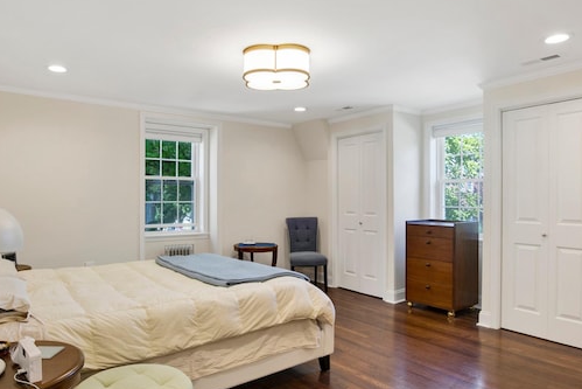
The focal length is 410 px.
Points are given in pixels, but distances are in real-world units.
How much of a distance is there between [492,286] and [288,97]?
277cm

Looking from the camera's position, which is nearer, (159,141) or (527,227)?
(527,227)

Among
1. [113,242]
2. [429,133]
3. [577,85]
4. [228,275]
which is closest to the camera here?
[228,275]

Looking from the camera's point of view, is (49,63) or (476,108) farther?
(476,108)

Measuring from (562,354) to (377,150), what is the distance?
109 inches

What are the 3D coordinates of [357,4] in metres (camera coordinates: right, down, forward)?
(0.36, -1.06, 2.32)

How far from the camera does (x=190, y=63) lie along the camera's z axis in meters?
3.25

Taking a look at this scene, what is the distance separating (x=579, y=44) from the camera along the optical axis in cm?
311

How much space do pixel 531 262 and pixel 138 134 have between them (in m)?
4.22

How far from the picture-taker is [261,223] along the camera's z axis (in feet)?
18.9

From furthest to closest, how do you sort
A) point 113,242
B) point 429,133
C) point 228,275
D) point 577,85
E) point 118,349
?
point 429,133 > point 113,242 > point 577,85 > point 228,275 > point 118,349

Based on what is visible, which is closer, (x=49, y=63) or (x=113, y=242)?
(x=49, y=63)

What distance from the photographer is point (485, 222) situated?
13.6 feet

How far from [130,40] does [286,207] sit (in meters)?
3.67

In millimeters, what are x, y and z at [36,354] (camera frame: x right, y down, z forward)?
(-848, 533, 1301)

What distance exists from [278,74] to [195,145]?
9.02ft

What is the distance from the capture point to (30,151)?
3.95 meters

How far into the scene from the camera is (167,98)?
14.5ft

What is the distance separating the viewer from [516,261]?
3.99 metres

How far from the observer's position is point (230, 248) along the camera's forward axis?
212 inches

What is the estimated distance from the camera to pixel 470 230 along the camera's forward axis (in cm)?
465

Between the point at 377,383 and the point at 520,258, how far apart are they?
2.03 m

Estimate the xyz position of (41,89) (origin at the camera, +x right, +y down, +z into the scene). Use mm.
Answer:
(-2516, -1057, 3938)
